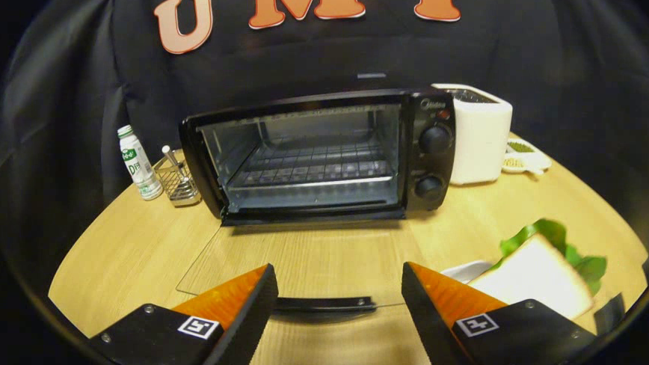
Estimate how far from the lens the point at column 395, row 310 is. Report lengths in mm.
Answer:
218 millimetres from the camera.
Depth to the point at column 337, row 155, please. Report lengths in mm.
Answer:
It's about 434 millimetres away.
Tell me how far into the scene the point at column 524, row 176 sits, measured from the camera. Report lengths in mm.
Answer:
Approximately 358 millimetres.
